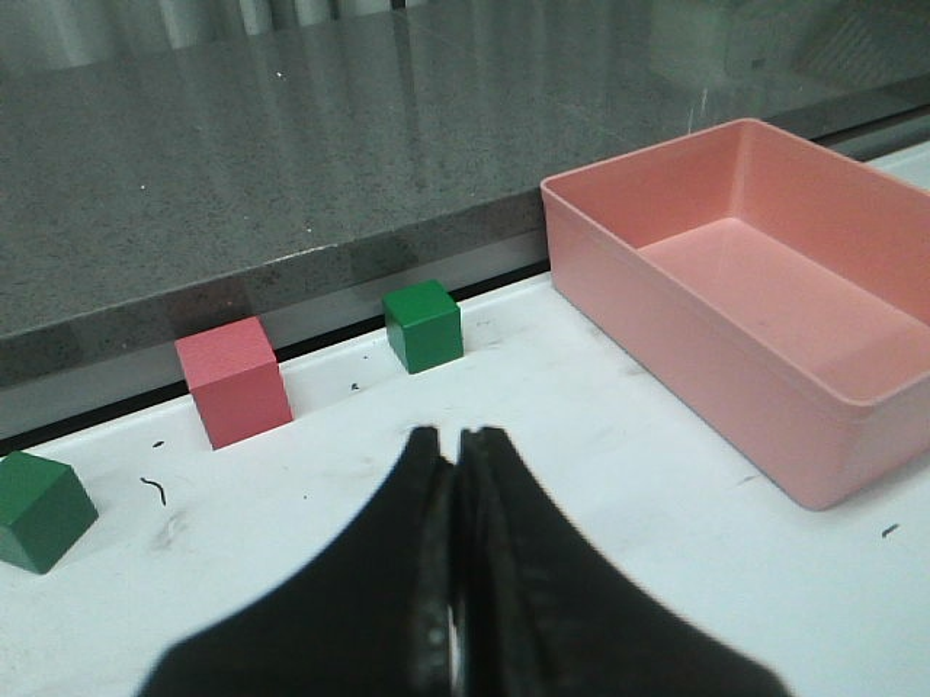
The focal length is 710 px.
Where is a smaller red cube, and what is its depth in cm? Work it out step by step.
Pixel: (227, 362)
Edges: (217, 328), (252, 434)
Size in the image = sqrt((252 - 217)^2 + (434 - 328)^2) = 112 px
Physical size: about 8.2 cm
Distance from the camera = focal length * physical size / size in the image = 710 * 8.2 / 112 = 52.0 cm
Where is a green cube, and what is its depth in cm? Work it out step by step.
Pixel: (47, 508)
Edges: (48, 459), (48, 569)
Size in the image = 569 - 459 = 110 px
Physical size: about 6.7 cm
Distance from the camera = focal length * physical size / size in the image = 710 * 6.7 / 110 = 43.2 cm
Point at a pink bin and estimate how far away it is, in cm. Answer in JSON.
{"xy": [750, 260], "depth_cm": 66.3}
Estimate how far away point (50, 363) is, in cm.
50.0
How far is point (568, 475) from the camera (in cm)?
47.4
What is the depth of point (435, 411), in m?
0.530
